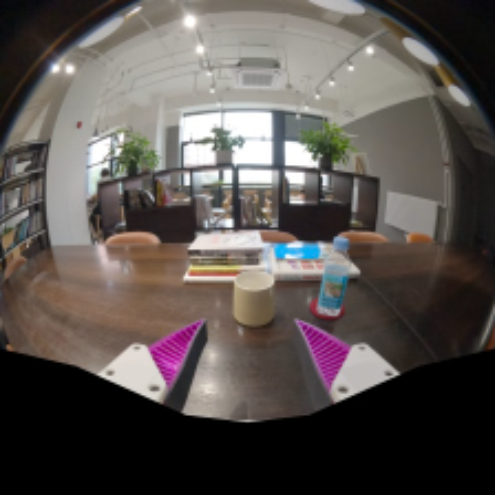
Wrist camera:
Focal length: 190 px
[request] For the pale yellow cup to end up at the blue cap at <339, 244>, does it shift right or left?
[reply] right
[request] Does the pale yellow cup exceed the width that fits between gripper fingers opened to 3 centimeters? Answer yes or no.
[reply] Yes
